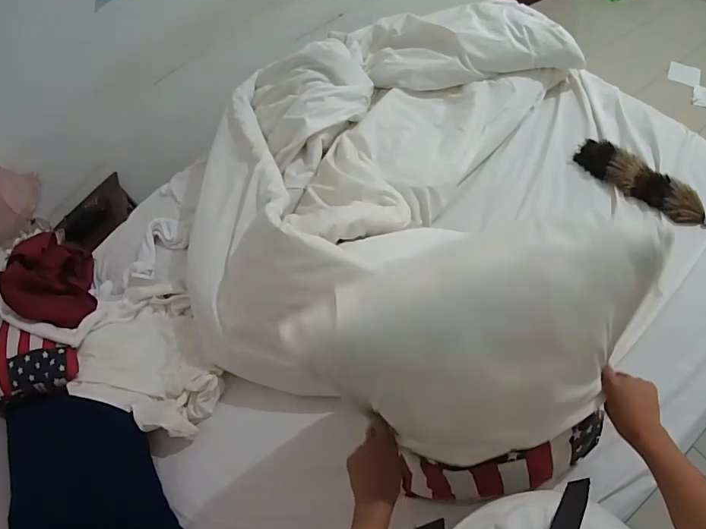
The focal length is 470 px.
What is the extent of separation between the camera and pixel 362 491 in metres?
0.57

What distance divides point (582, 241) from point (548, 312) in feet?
0.27

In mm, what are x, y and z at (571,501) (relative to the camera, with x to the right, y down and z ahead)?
(196, 224, 361)

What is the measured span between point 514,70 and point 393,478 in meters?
1.04

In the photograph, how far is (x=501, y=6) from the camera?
1112 millimetres

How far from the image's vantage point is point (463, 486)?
2.121ft

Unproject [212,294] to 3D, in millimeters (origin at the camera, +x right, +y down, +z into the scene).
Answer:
(-301, 62, 968)

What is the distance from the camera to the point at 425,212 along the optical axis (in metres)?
1.02

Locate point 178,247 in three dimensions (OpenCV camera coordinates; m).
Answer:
(-0.502, -0.049, 1.269)

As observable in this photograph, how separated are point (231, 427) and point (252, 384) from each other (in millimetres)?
105

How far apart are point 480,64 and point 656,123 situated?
19.59 inches

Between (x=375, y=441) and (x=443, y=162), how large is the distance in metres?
0.67

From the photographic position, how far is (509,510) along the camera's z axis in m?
0.37

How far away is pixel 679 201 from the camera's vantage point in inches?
32.98

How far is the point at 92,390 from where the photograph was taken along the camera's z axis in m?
0.95

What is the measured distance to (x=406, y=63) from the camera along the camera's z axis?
1.20 metres

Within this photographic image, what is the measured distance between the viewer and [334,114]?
113.0cm

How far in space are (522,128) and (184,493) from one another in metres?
1.20
